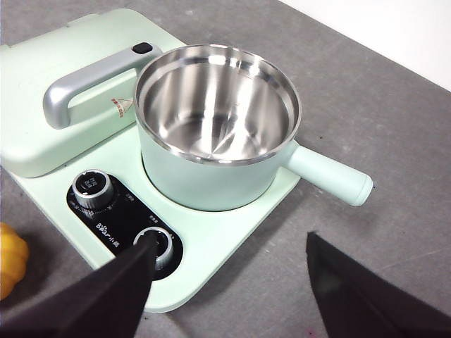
From the fingertips, the distance to the pumpkin at pixel x=13, y=246 comes to 26.2 cm.
From the fingertips, the distance to the lid at pixel x=35, y=148 comes to 25.7 cm.
